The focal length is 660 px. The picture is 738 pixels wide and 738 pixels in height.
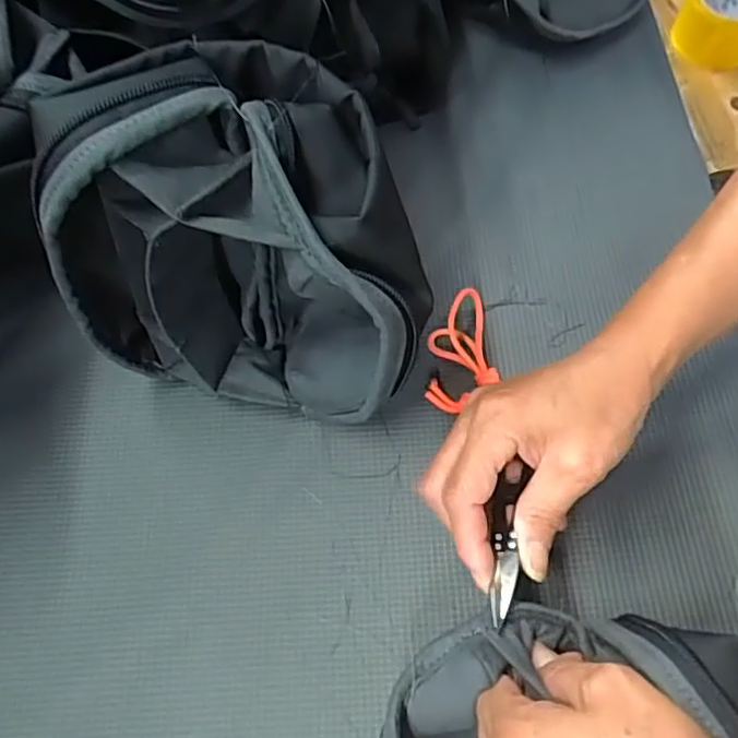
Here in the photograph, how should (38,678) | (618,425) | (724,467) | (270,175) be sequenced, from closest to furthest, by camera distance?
(270,175) → (618,425) → (38,678) → (724,467)

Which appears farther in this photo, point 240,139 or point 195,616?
point 195,616

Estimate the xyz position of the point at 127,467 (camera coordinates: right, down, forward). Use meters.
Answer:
(-0.130, 0.053, 0.353)

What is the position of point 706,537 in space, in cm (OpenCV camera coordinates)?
(17.2, 8.6, 33.5)

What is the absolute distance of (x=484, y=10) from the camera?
46.8cm

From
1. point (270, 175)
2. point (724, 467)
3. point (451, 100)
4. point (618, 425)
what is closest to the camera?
point (270, 175)

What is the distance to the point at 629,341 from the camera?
11.38 inches

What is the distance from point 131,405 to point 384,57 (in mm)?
265

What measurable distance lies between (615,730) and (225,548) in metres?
0.196

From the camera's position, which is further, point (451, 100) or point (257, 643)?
point (451, 100)

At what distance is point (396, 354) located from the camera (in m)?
0.273

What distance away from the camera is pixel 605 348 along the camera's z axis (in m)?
0.292

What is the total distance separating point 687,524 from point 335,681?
19.4 centimetres

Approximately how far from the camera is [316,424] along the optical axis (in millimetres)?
357

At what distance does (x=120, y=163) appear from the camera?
23.9 centimetres

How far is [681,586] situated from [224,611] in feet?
0.734

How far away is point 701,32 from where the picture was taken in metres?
0.799

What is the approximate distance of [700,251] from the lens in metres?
0.293

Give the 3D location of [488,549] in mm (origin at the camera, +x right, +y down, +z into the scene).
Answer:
(51, 76, 278)

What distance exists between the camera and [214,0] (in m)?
0.302

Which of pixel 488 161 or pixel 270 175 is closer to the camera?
pixel 270 175

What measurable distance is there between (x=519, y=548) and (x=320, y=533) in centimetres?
10.4

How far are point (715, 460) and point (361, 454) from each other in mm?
191
